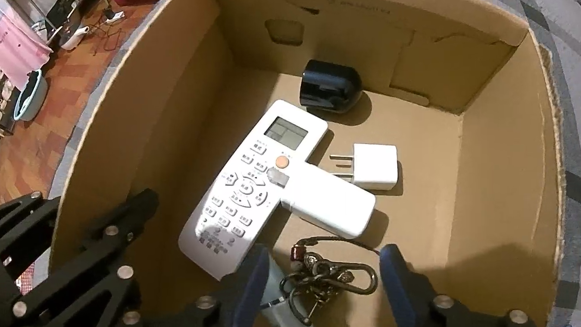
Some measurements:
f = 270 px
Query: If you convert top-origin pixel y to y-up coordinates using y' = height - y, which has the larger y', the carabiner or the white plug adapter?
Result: the white plug adapter
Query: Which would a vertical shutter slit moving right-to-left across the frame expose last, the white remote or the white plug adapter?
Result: the white remote
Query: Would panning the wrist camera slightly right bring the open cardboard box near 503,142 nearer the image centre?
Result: yes
